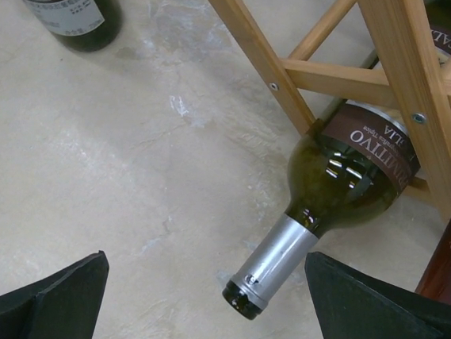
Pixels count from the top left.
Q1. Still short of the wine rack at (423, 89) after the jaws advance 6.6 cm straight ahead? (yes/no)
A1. No

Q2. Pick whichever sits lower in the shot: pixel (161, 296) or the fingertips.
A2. Pixel (161, 296)

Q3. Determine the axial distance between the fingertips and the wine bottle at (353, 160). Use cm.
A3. 7.5

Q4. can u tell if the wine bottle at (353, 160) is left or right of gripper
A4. right

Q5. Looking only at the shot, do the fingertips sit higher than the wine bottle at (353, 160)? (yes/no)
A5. No

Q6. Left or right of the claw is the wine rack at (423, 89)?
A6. right

